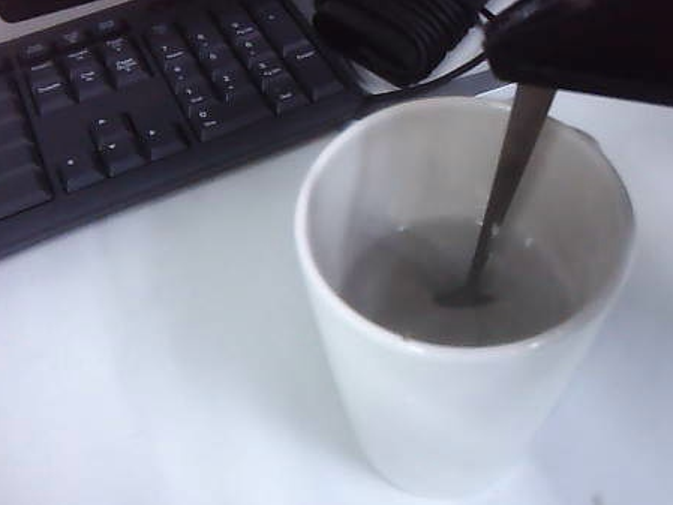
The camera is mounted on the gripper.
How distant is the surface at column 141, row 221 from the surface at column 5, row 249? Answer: 5.8 centimeters
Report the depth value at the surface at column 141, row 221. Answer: 33.7 centimeters
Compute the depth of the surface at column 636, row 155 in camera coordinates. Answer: 33.6 centimeters
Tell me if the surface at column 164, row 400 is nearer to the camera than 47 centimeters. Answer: Yes
